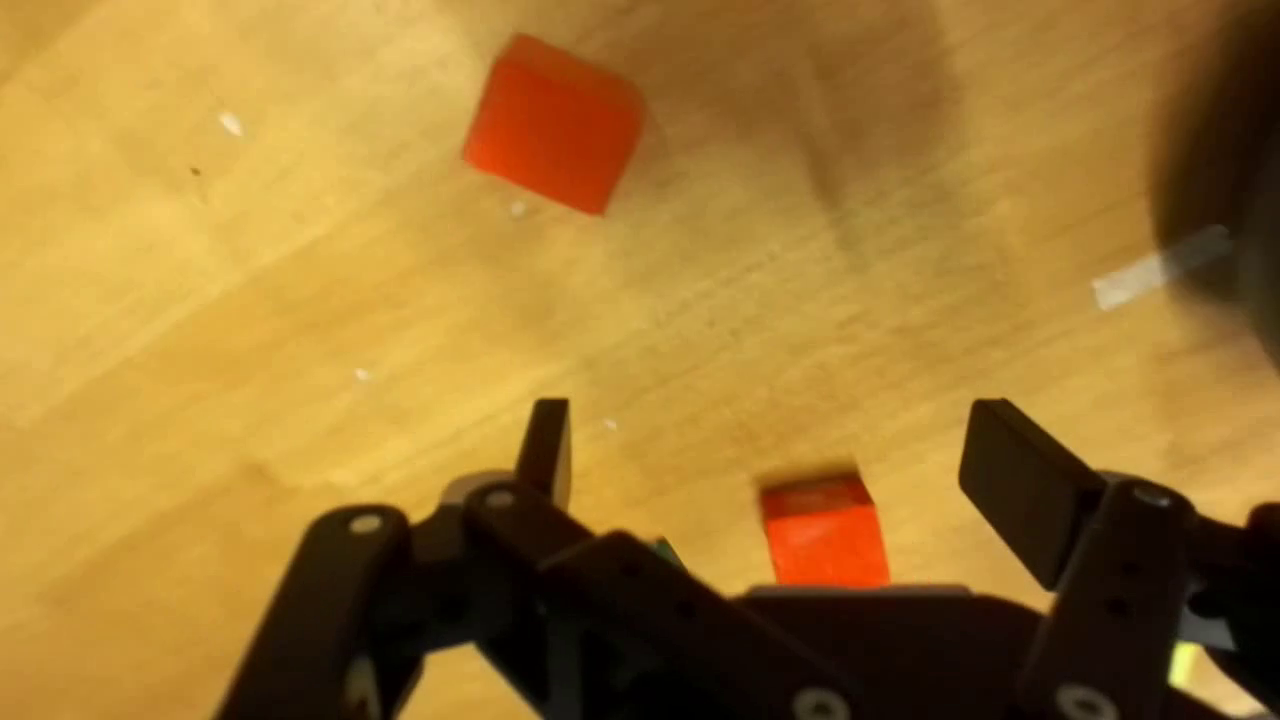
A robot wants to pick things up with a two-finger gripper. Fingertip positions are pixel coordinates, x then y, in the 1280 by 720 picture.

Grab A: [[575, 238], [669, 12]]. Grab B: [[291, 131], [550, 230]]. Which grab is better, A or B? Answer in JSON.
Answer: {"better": "A", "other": "misses"}

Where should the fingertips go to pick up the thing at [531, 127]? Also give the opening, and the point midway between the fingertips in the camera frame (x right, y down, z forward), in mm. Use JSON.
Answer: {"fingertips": [[470, 177], [661, 37]], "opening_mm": 65, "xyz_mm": [-22, -68, 197]}

